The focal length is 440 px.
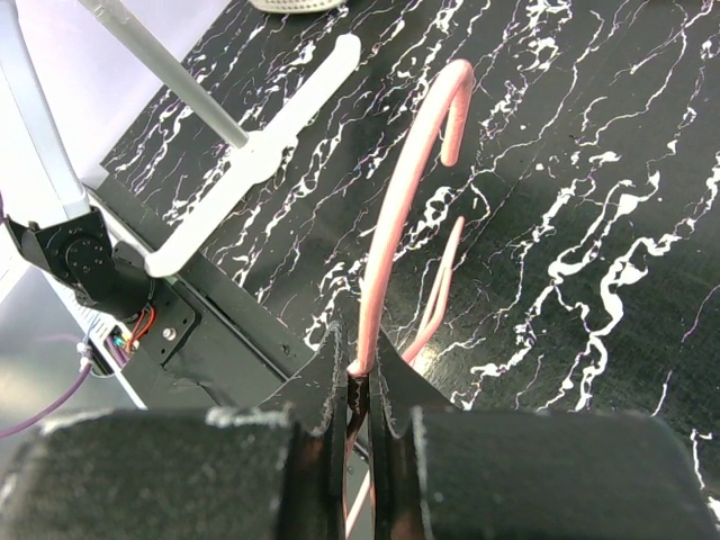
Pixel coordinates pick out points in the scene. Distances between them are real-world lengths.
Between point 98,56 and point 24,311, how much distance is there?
1.259 ft

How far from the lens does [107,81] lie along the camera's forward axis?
2.162 ft

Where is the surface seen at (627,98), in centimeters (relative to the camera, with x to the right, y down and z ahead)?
(23.4, -15.7, 38.7)

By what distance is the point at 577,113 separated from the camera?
401 mm

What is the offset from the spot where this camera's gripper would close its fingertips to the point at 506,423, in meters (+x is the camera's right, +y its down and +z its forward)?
(0.013, -0.008, -0.115)

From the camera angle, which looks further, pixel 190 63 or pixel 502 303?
pixel 190 63

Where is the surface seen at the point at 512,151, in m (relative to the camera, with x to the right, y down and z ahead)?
(0.139, -0.116, 0.413)

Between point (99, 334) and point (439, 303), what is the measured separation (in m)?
0.43

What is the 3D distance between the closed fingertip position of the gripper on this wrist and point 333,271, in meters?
0.29

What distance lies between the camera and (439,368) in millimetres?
366

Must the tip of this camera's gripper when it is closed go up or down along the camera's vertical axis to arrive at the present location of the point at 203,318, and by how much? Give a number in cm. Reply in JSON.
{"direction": "down", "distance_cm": 2.9}

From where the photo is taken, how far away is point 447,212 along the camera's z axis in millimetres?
417

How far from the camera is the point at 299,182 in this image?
504 mm

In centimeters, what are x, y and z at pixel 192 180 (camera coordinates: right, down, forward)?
(-22.6, -12.5, 57.9)

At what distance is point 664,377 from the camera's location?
0.30 metres

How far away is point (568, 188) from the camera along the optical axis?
37.9cm

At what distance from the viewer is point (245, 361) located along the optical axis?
443 mm

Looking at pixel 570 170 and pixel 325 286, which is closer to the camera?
pixel 570 170

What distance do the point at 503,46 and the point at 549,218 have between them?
0.21 meters

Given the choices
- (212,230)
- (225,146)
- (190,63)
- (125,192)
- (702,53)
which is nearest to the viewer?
(702,53)

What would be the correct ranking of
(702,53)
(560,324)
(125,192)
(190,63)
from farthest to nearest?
(190,63) > (125,192) > (702,53) > (560,324)

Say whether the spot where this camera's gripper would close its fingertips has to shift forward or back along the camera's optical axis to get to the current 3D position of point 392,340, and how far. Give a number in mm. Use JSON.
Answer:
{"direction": "forward", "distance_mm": 242}

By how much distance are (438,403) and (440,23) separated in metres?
0.54

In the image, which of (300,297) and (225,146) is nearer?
(300,297)

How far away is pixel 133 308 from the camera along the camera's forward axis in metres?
0.50

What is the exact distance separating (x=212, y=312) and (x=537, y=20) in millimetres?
466

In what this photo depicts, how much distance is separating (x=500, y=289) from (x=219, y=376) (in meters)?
0.29
